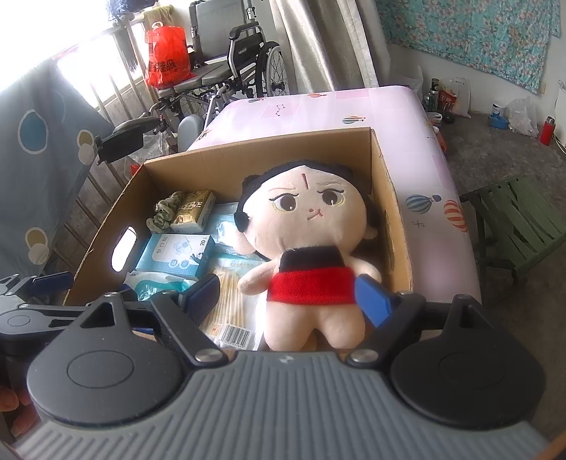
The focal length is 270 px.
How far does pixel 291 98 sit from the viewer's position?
915 millimetres

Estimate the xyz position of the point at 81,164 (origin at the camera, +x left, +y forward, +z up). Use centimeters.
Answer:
(120.1, 119.3, 34.2)

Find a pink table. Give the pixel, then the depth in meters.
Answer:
[318, 106], 0.819 meters

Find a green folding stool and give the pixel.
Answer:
(520, 219)

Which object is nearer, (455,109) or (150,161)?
(150,161)

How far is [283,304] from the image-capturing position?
0.282m

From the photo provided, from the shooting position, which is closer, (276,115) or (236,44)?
(276,115)

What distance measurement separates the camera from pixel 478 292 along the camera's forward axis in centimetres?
30.7

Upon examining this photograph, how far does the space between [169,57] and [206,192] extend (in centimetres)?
121.8

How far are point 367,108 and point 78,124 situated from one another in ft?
5.036

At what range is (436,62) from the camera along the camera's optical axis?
147.0 cm

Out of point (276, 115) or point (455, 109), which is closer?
point (276, 115)

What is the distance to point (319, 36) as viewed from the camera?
0.983 meters

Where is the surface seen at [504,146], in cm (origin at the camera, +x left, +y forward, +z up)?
(-158.1, 135.7, 54.8)

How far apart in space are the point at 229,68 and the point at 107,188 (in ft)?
3.782

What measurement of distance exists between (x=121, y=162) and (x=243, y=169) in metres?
1.611

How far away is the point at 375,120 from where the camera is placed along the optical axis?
0.692 meters

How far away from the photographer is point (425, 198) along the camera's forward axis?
1.462 feet

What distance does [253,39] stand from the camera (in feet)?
4.462
